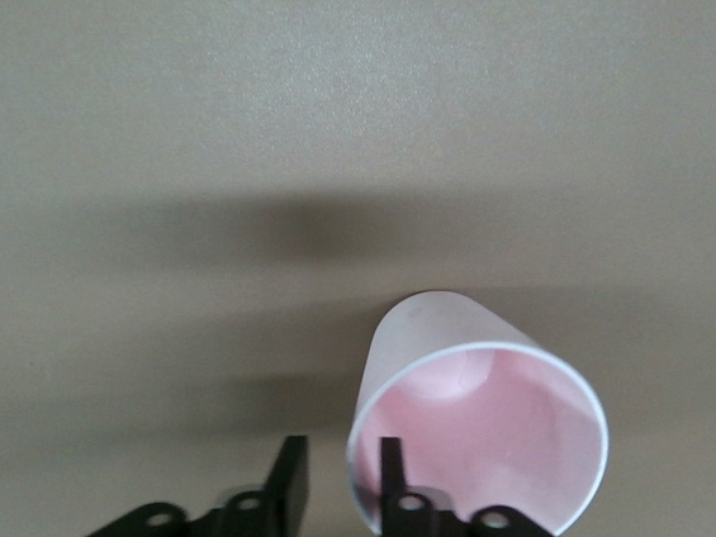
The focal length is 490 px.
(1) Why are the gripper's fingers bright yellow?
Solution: They're black, not yellow.
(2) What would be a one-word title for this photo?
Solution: Reaching
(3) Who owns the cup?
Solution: The photo can't tell.
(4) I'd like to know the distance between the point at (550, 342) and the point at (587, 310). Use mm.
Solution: 22 mm
